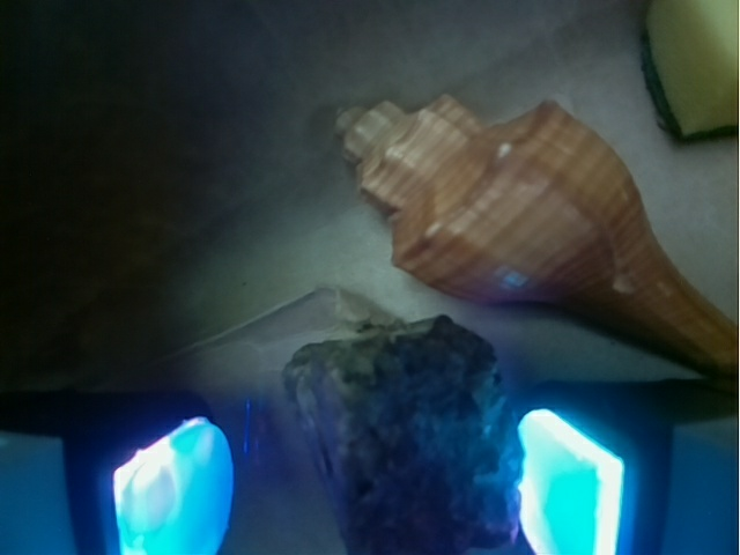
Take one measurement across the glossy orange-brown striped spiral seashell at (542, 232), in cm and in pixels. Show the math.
Real span ~ 2.6 cm
Edges: (519, 301), (581, 121)
Span in pixels = sqrt((581 - 519)**2 + (301 - 121)**2) = 190 px
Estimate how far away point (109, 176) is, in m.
0.06
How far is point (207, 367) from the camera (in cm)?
7.9
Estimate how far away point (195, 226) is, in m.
0.07
